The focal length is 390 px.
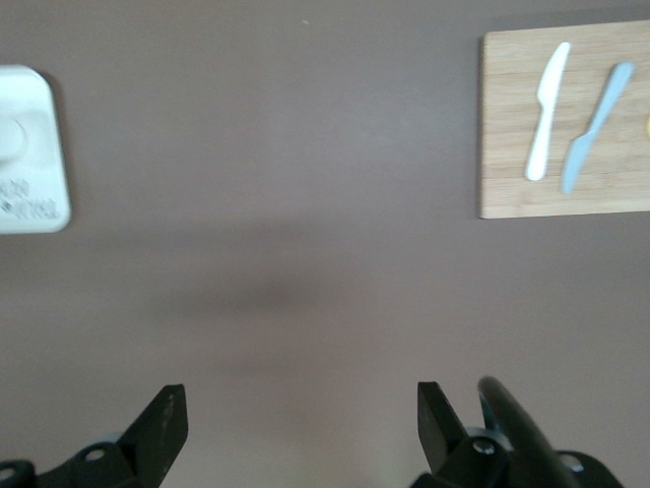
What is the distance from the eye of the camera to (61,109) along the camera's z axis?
53.7cm

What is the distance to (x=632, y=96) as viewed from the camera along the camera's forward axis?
50.3 centimetres

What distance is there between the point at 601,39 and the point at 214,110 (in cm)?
50.6

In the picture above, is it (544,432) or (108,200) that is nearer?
(108,200)

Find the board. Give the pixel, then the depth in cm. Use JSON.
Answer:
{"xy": [507, 183], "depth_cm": 53.0}

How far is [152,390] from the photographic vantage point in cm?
61.4

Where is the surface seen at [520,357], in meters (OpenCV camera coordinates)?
(0.287, 0.166, 0.582)

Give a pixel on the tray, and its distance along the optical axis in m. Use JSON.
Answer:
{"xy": [46, 173], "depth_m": 0.554}

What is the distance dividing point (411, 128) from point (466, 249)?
185mm

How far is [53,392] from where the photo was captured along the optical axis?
62.2cm

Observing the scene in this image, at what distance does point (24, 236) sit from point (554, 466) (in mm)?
698

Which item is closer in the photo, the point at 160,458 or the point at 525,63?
the point at 160,458

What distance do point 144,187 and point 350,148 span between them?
295 millimetres

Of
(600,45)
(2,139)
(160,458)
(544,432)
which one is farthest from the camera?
(544,432)

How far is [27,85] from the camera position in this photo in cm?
53.0

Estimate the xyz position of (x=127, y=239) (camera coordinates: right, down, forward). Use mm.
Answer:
(-291, -9, 569)

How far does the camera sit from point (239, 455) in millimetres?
630

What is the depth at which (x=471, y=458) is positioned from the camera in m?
0.099

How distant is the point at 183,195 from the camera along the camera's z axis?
554mm
